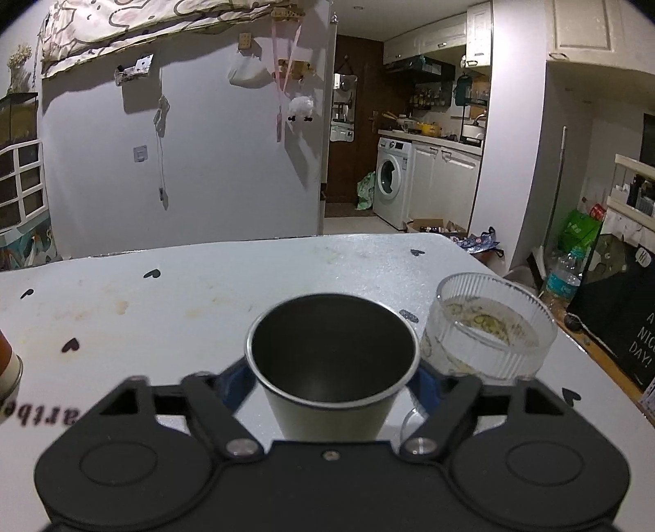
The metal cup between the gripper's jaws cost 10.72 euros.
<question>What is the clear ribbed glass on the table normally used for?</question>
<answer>It is normally used for holding drinks.</answer>
<question>Estimate, in the real 3D scene, the distance from the point at 360,57 to the point at 560,101. Report lengths in centimetres. Leave out the unit.</question>
<answer>227.2</answer>
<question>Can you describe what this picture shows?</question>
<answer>A black gripper reaches around a metal cup on a white table with small black hearts, next to a clear ribbed glass, with a kitchen and a washing machine in the background.</answer>
<question>I need to know: is the point at 388,294 nearer the camera than the pale metal cup located at 333,368 is? Write 1 for yes and 0 for no.</question>
<answer>0</answer>
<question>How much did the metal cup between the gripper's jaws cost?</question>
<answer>10.72 euros</answer>
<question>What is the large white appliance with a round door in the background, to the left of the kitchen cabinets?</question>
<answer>A washing machine</answer>
